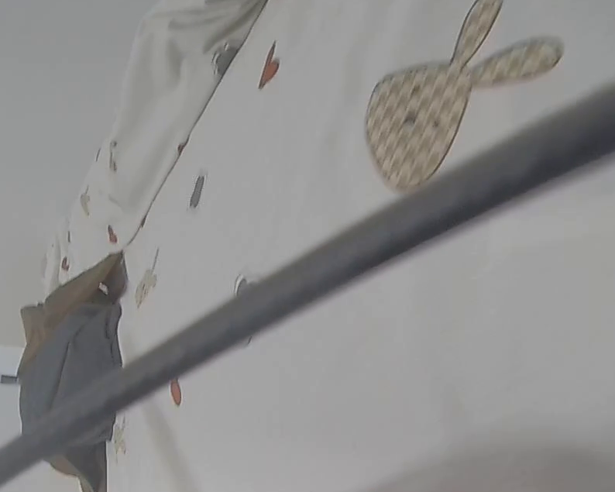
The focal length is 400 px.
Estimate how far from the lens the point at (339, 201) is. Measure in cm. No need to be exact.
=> 19 cm.
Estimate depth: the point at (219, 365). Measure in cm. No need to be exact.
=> 26 cm.
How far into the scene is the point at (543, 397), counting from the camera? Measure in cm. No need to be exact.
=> 9 cm.
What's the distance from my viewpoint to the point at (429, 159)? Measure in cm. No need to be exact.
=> 14 cm.
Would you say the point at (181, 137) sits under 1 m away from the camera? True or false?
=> True.
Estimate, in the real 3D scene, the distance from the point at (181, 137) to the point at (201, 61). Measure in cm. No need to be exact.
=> 11 cm.
